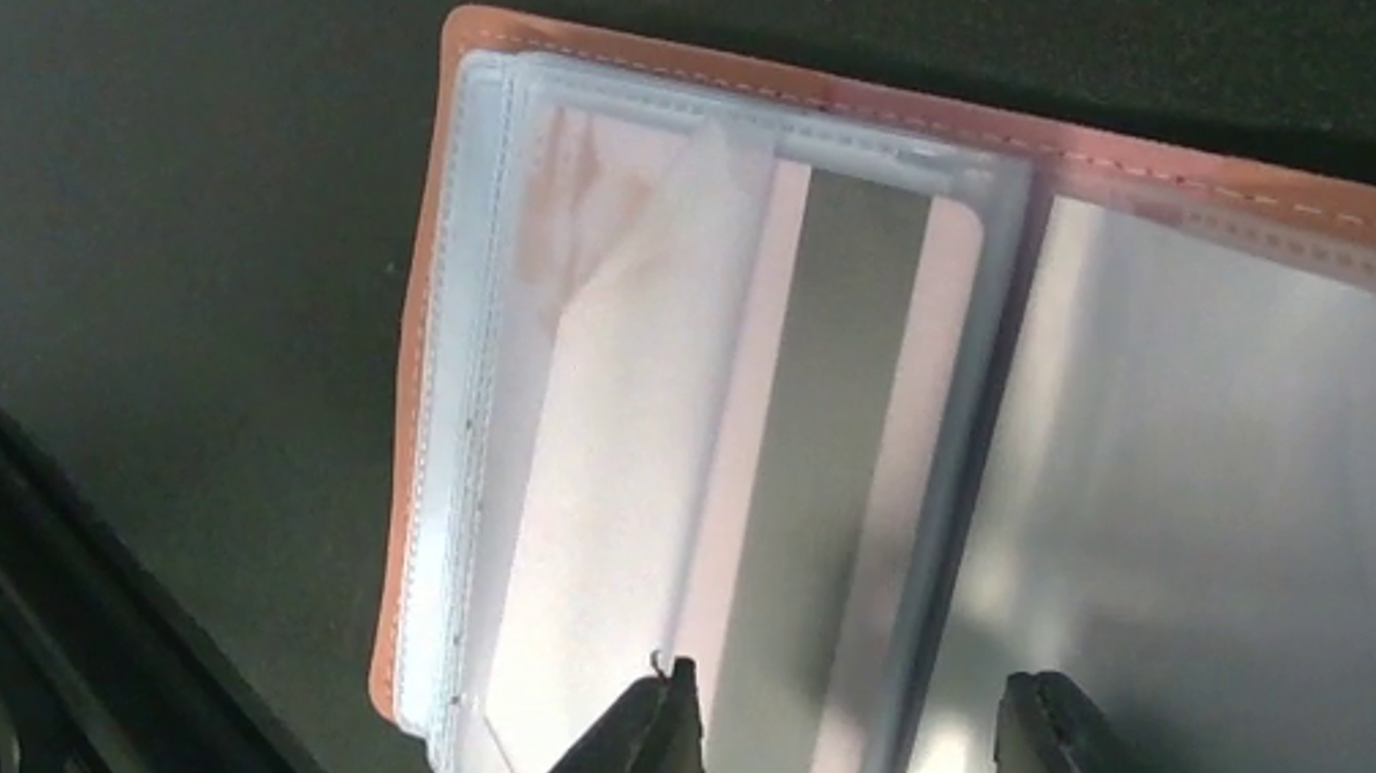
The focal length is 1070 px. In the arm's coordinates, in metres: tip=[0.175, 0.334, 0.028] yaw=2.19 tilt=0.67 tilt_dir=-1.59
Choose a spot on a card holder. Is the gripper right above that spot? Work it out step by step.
Card holder: at (1336, 490)
Spot straight below the gripper: (904, 694)
Gap right in the image ≈ 0.038 m
Gap up in the image ≈ 0.024 m
Image right, in the arm's axes = (cos(yaw), sin(yaw)) = (cos(2.19), sin(2.19)) = (-0.580, 0.814)
Image up, in the arm's axes = (-sin(yaw), cos(yaw)) = (-0.814, -0.580)
Move = gap right × image right + gap up × image up = 0.038 × (-0.580, 0.814) + 0.024 × (-0.814, -0.580) = (-0.042, 0.017) m
New position = tip + move = (0.175, 0.334) + (-0.042, 0.017) = (0.133, 0.351) m
Distance to move = √((-0.042)² + 0.017²) = 0.045 m
Lined up (within 0.02 m)? 0.045 ≥ 0.02, so no
